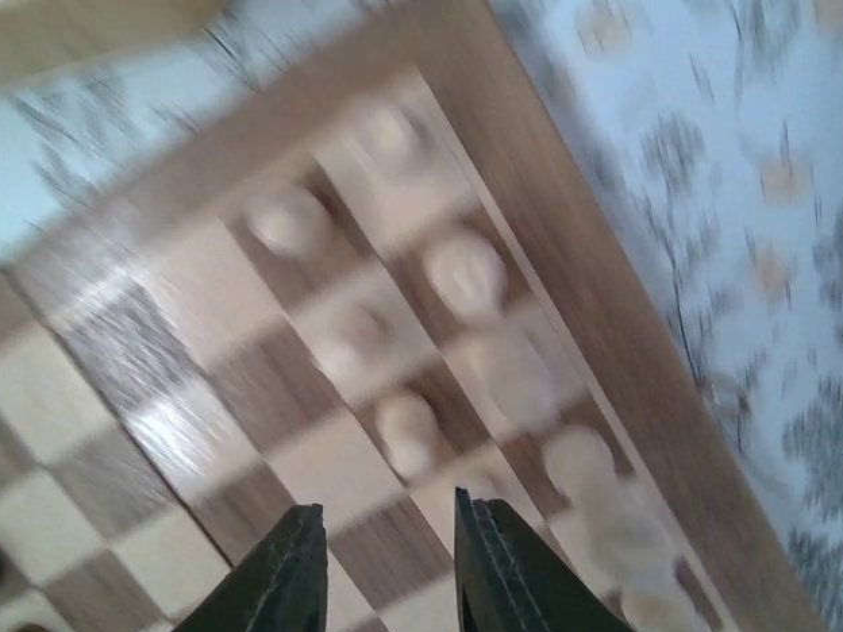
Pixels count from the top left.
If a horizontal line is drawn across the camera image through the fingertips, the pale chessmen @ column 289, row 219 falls above it.
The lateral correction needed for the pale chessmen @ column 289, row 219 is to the left.
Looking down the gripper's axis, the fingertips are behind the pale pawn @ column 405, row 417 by 2 inches.
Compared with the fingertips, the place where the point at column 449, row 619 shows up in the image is lower.
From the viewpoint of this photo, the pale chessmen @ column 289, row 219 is 6 inches away.
